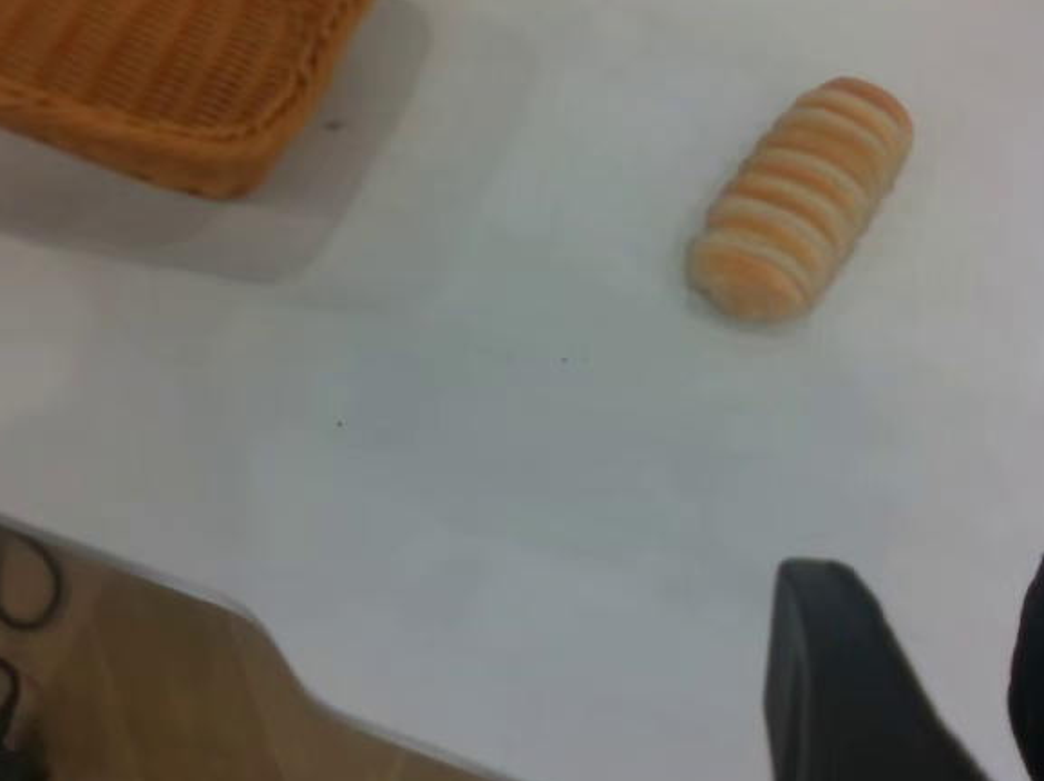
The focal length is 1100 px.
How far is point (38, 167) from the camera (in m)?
0.534
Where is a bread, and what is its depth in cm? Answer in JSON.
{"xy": [789, 217], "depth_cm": 48.3}
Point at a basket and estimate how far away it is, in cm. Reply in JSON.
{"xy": [167, 51], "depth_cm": 55.9}
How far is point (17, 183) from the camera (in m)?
0.529
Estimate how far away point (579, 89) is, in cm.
56.8
